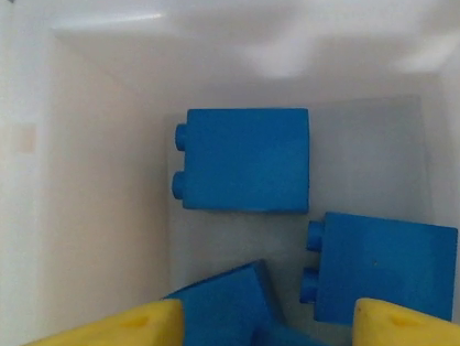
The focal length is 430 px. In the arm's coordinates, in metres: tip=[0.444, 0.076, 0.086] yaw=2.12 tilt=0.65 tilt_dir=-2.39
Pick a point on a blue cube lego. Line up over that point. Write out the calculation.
Blue cube lego: at (245, 164)
Where the gripper would land: (296, 286)
Offset right in the picture: about -0.012 m
Offset up in the picture: about 0.040 m
Picture right, in the arm's axes = (cos(yaw), sin(yaw)) = (cos(2.12), sin(2.12)) = (-0.522, 0.853)
Picture up, in the arm's axes = (-sin(yaw), cos(yaw)) = (-0.853, -0.522)
Move = offset right * picture right + offset up * picture up = -0.012 * (-0.522, 0.853) + 0.040 * (-0.853, -0.522) = (-0.028, -0.031) m
New position = tip + move = (0.444, 0.076) + (-0.028, -0.031) = (0.416, 0.045) m
Distance to move = sqrt((-0.028)^2 + (-0.031)^2) = 0.042 m
Already lined up (within 0.02 m)? 0.042 >= 0.02, so no
